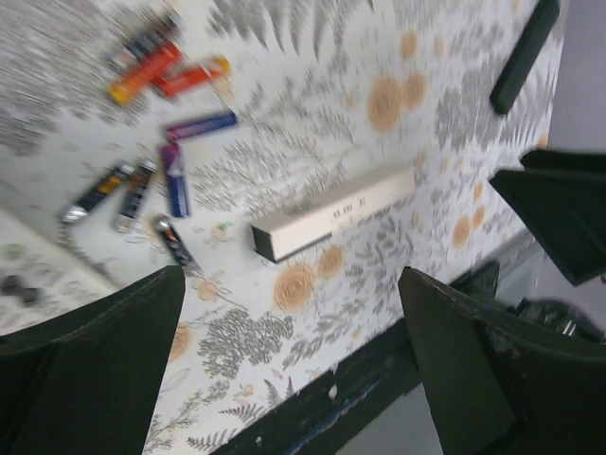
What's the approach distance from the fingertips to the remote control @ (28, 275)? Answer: Approximately 0.9 cm
